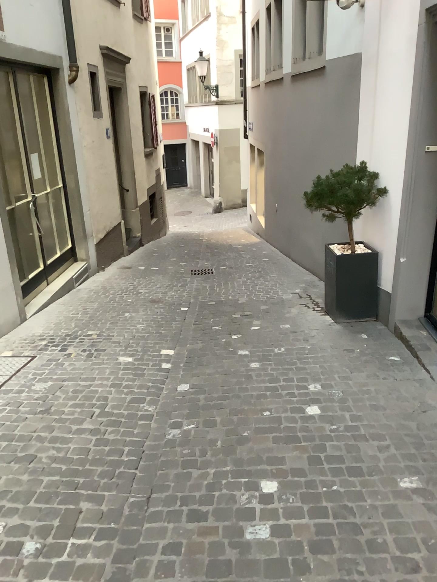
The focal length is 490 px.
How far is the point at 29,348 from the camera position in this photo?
14.1ft

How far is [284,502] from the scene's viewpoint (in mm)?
2236

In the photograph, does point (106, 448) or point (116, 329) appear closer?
point (106, 448)

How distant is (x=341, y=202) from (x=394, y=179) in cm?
58

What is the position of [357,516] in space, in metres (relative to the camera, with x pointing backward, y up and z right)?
(-2.12, -0.99, 0.60)

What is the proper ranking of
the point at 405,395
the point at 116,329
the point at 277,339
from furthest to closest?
the point at 116,329, the point at 277,339, the point at 405,395

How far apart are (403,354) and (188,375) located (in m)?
1.71

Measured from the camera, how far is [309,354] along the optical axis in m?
4.00

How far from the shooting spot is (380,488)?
2.29 meters

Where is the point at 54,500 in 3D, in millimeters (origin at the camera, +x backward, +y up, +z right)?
(-2322, -1009, -788)

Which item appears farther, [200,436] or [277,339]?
[277,339]

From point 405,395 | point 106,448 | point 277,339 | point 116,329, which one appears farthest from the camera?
point 116,329

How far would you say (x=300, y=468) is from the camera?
2.48 metres

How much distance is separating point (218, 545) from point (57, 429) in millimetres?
1357

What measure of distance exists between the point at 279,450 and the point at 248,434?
251 mm

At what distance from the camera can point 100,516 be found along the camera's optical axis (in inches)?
87.4

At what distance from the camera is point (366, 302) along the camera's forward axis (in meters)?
4.77

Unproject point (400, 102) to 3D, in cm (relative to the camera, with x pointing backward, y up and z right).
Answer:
(-390, 150, 146)

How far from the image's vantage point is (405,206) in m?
3.99

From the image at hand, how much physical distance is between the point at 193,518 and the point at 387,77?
12.9ft

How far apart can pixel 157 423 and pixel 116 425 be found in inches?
9.9

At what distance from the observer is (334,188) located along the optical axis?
15.2 ft
